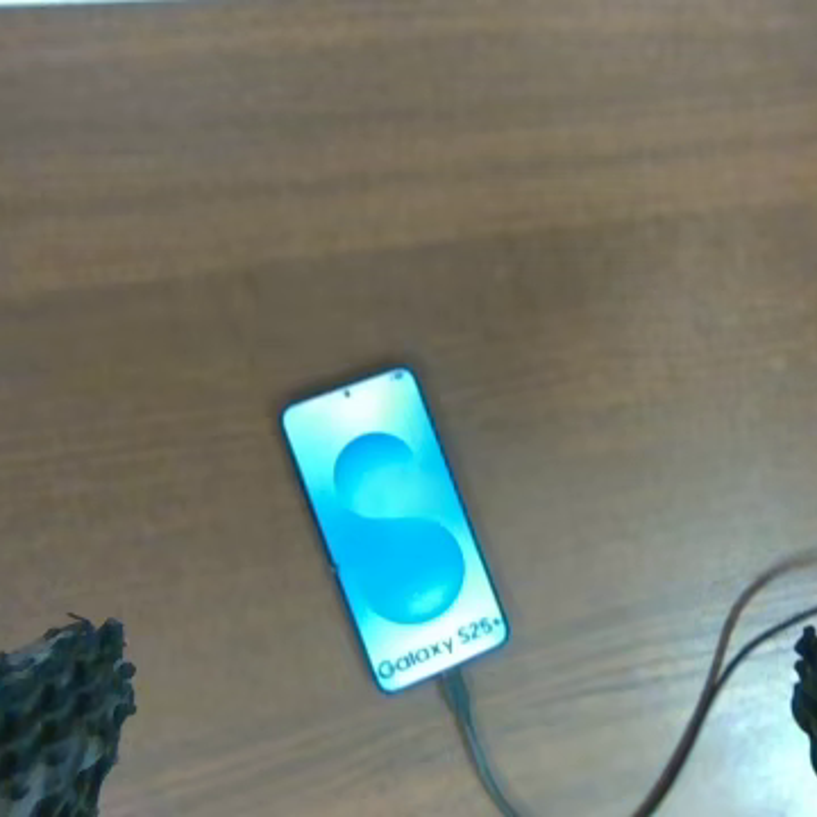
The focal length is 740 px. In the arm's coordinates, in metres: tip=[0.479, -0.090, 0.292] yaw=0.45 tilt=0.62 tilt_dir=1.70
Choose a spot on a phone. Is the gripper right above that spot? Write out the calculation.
Phone: at (389, 509)
Spot straight below the gripper: (347, 545)
Offset right in the image ≈ 0.021 m
Offset up in the image ≈ 0.019 m
Image right, in the arm's axes = (cos(yaw), sin(yaw)) = (cos(0.45), sin(0.45)) = (0.900, 0.435)
Image up, in the arm's axes = (-sin(yaw), cos(yaw)) = (-0.435, 0.900)
Move = offset right · image right + offset up · image up = 0.021 · (0.900, 0.435) + 0.019 · (-0.435, 0.900) = (0.011, 0.026) m
Target = tip + move = (0.479, -0.090) + (0.011, 0.026) = (0.490, -0.064) m
Length of the move = √(0.011² + 0.026²) = 0.028 m
Lined up (within 0.02 m)? 0.028 ≥ 0.02, so no
